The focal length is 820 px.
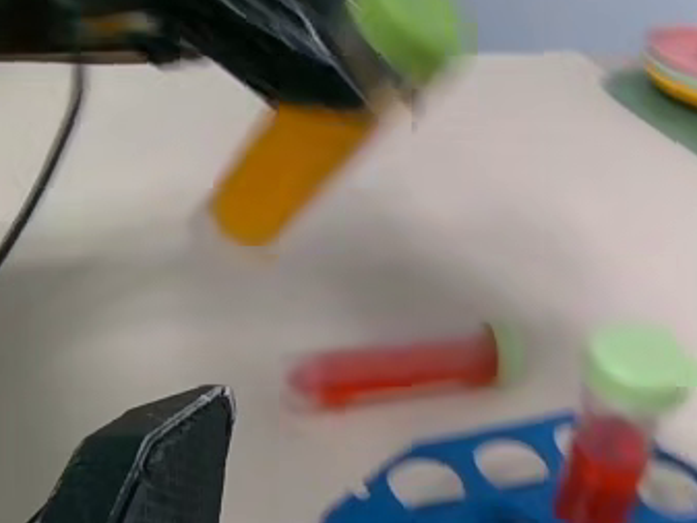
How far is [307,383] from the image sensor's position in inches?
14.56

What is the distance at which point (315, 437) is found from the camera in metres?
0.362

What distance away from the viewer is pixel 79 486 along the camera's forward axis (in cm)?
7.0

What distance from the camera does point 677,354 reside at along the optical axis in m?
0.240

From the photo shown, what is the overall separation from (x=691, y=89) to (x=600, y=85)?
0.320 ft

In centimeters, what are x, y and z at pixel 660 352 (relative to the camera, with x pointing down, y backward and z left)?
(2.7, -24.1, -9.5)

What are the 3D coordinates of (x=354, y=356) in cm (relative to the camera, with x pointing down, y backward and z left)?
(4.4, -37.9, -0.3)

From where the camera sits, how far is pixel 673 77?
742 mm

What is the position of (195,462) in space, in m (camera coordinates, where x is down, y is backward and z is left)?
(0.021, -0.085, 0.016)

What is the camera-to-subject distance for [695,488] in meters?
0.297

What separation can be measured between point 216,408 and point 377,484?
0.681ft

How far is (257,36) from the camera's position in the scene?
9.52 inches

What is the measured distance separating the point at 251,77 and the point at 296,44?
23 mm

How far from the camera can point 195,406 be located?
0.088 metres

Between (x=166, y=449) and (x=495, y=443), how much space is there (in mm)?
250

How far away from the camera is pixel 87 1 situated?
0.872 ft
